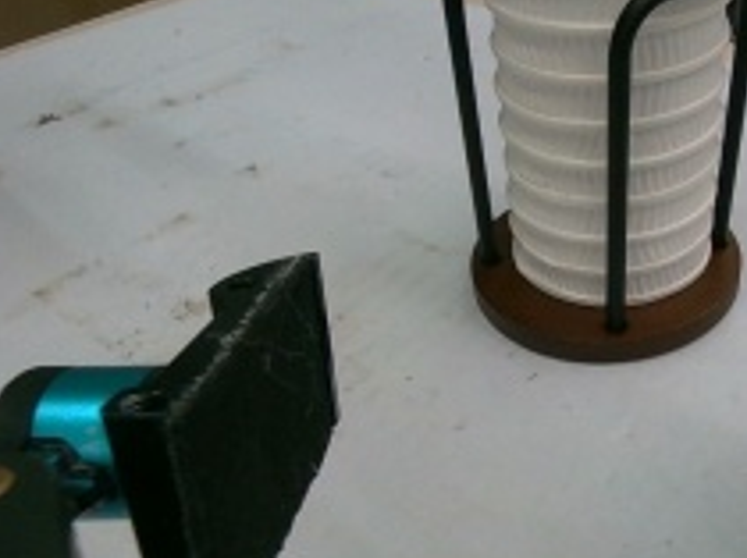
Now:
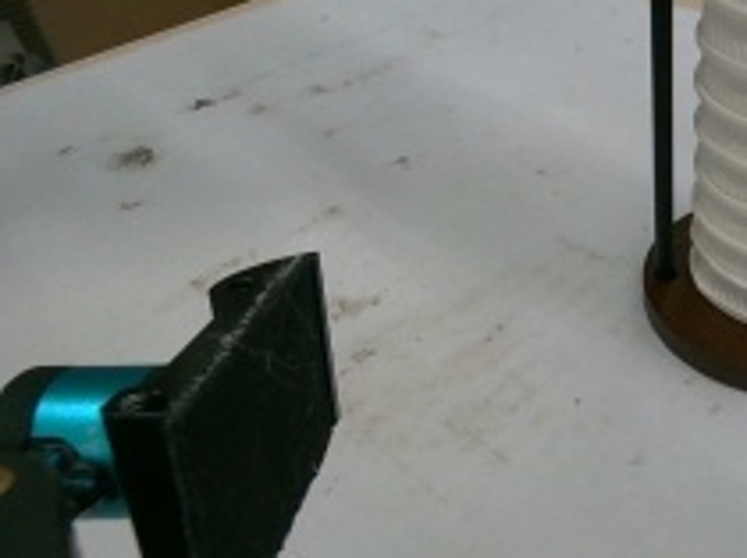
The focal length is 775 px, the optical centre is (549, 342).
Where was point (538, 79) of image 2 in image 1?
[388, 87]
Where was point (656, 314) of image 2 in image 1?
[481, 296]
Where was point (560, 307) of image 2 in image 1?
[397, 296]
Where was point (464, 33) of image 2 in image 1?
[317, 45]
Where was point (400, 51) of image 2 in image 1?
[253, 63]
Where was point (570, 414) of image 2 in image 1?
[402, 390]
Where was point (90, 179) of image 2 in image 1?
out of view
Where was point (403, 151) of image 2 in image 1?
[253, 158]
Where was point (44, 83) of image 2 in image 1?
out of view
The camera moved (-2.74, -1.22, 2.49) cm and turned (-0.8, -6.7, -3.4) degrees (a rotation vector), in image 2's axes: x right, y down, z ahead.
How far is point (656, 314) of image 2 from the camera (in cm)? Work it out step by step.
Match in image 1: (481, 296)
Lens distortion: small
Without the rotation = (481, 296) rotated by (0.8, 6.7, 3.4) degrees = (575, 284)
Parallax in x = 575 - 656 = -81 px
Pixels from centre = 575 - 549 = 26 px
Depth = (focal length · move right - pixels from centre · move ahead) / parallax = (775 · (-2.74) - 26 · 2.49) / (-81) = (-2123.5 - 64.74) / (-81) = -2188.24 / (-81) = 27.0 cm
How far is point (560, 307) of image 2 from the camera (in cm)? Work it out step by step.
Match in image 1: (397, 296)
Lens distortion: small
Without the rotation = (397, 296) rotated by (0.8, 6.7, 3.4) degrees = (493, 280)
Parallax in x = 493 - 560 = -67 px
Pixels from centre = 493 - 549 = -56 px
Depth = (focal length · move right - pixels from centre · move ahead) / parallax = (775 · (-2.74) - (-56) · 2.49) / (-67) = (-2123.5 - (-139.44)) / (-67) = -1984.06 / (-67) = 29.6 cm
